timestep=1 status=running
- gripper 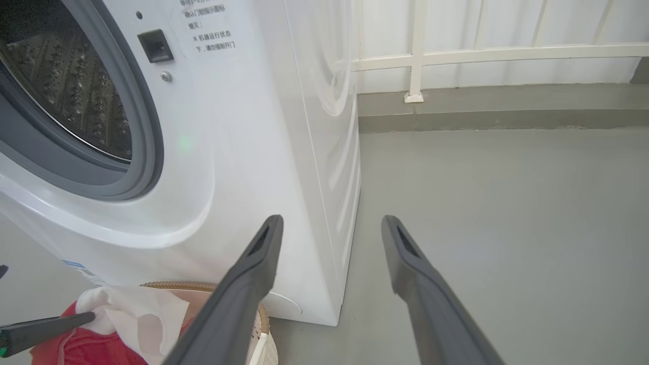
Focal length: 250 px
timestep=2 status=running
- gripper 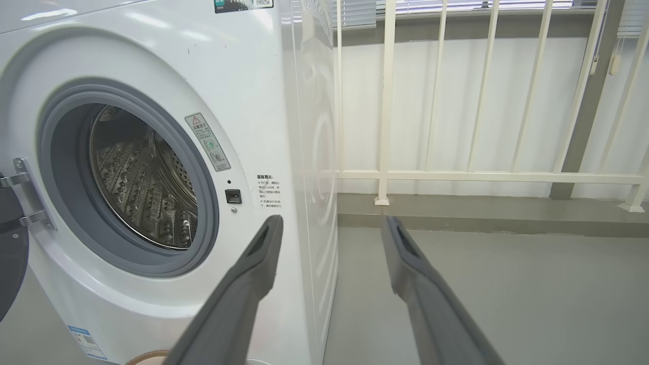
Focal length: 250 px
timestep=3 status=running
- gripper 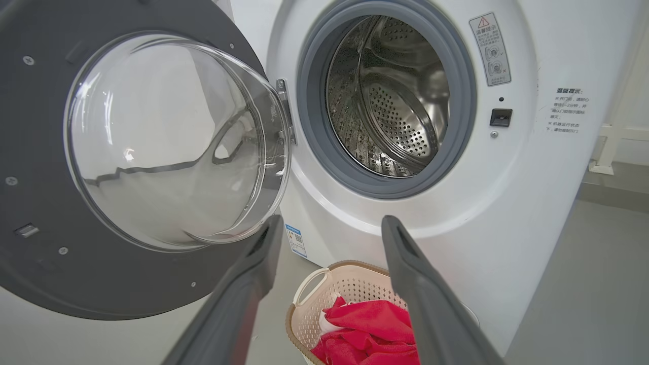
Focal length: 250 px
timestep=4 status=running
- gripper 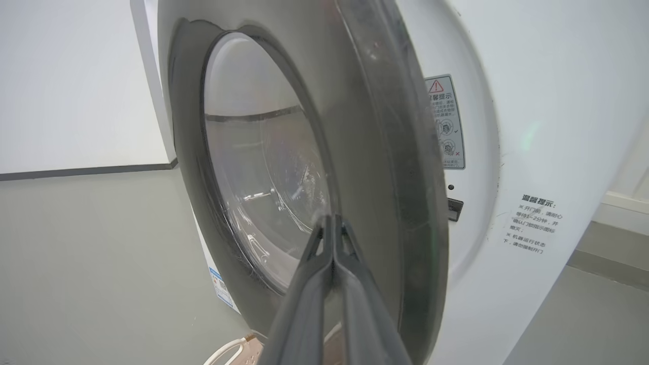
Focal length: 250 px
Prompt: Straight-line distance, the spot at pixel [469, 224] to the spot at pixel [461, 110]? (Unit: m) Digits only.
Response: 0.091

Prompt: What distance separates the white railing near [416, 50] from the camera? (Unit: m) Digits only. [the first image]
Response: 0.962

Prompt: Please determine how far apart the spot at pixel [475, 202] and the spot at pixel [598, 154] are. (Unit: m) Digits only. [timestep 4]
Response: 0.077

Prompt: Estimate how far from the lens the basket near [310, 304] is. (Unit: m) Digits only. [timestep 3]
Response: 0.556

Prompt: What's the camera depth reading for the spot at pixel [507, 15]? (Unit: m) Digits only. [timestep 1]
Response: 0.871

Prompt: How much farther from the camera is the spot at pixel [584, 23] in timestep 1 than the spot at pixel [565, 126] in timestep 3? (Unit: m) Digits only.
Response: 0.554

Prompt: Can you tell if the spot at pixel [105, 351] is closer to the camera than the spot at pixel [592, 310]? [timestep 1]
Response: yes

